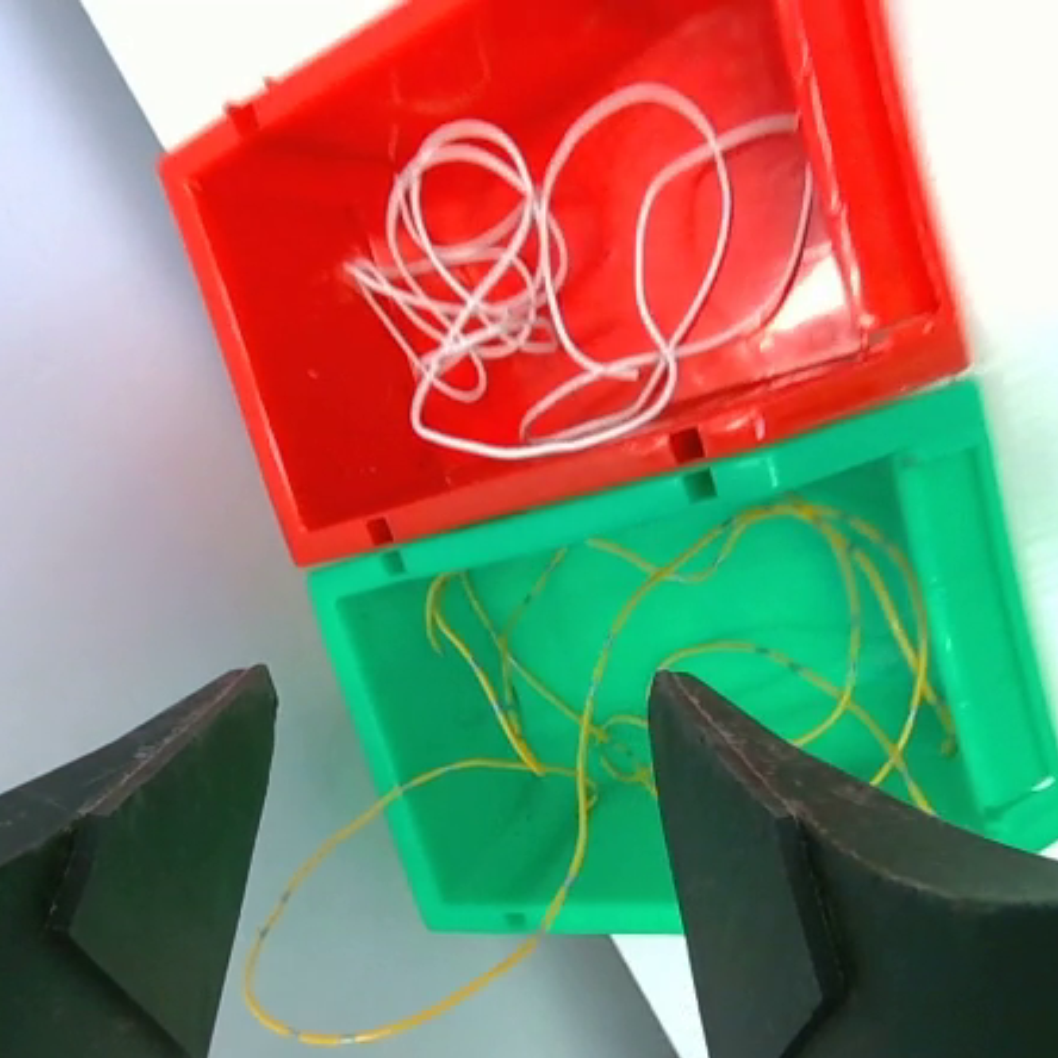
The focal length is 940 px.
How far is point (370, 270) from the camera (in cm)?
28.4
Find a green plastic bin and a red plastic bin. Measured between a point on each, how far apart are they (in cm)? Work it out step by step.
Green plastic bin: at (484, 839), depth: about 30.4 cm
Red plastic bin: at (279, 189), depth: about 25.9 cm
Difference in the image plane: about 20.2 cm
Depth difference = 30.4 - 25.9 = 4.5 cm
Distance = sqrt(difference in the image plane^2 + depth difference^2) = sqrt(20.2^2 + 4.5^2) = 20.7 cm
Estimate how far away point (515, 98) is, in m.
0.248
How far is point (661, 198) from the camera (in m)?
0.260
